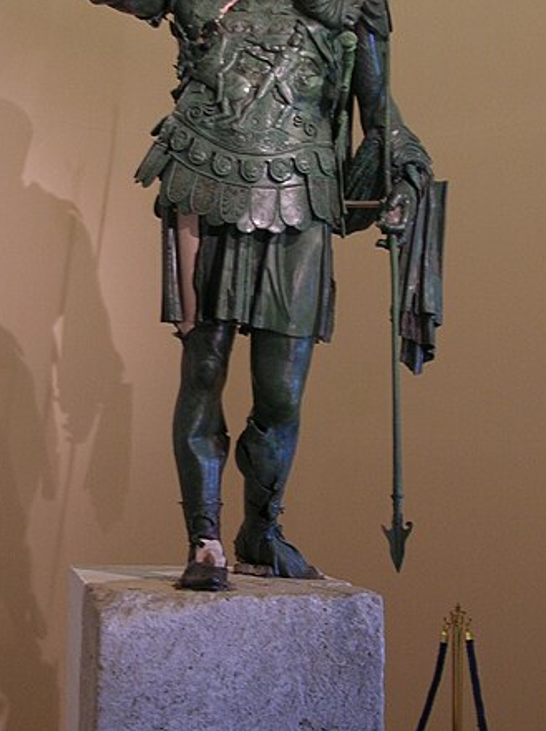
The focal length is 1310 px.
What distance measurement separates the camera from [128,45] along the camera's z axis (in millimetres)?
5474

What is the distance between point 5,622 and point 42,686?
30cm

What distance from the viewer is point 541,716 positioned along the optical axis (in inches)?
205

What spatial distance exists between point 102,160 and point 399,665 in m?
2.38

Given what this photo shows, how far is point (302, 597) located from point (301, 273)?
0.79 m

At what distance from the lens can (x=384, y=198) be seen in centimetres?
339

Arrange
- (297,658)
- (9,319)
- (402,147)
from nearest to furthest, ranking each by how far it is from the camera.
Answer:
1. (297,658)
2. (402,147)
3. (9,319)

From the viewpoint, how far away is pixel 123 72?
5.46m

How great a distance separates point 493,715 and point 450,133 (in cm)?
233

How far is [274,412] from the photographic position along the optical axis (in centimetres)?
324

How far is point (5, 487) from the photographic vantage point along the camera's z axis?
512cm

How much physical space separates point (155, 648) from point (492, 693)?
2.83 metres

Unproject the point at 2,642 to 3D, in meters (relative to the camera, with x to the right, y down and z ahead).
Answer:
(-1.04, 1.06, 5.10)

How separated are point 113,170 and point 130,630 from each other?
3.02 m

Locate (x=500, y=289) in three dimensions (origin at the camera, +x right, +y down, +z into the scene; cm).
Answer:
(92, -31, 535)

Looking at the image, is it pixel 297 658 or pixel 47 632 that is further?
pixel 47 632

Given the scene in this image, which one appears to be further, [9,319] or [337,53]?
[9,319]

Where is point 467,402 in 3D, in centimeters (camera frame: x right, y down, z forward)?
(78, 15, 537)

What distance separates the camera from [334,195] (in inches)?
128

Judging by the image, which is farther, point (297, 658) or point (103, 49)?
point (103, 49)

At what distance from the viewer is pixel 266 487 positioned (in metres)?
3.25

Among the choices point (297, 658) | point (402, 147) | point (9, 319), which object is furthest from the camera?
point (9, 319)

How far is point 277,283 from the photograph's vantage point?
3.18m
